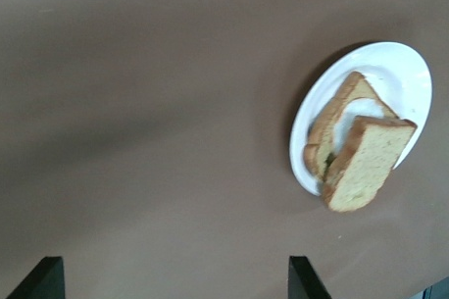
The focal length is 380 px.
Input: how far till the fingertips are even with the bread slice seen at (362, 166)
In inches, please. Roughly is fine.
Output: Around 13 inches forward.
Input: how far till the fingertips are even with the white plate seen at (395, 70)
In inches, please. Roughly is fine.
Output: Around 13 inches forward.
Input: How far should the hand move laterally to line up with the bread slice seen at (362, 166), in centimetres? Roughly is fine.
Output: Just about 22 centimetres to the right.
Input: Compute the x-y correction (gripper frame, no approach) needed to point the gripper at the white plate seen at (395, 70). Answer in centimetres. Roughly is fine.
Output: You'd move 26 centimetres to the right and 10 centimetres up.
